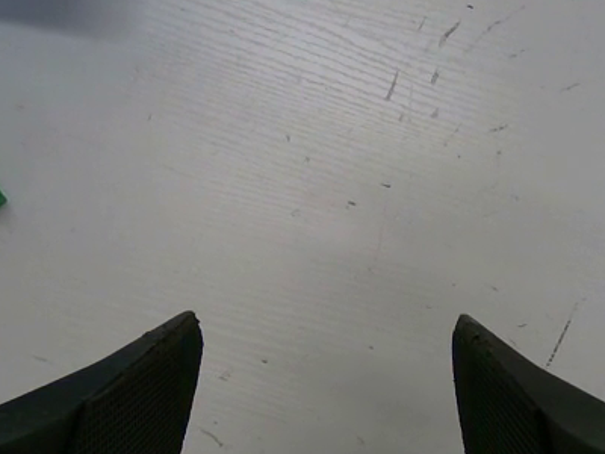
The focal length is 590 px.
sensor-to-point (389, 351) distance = 13.3 inches
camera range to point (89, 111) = 14.1 inches
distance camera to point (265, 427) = 13.7 inches
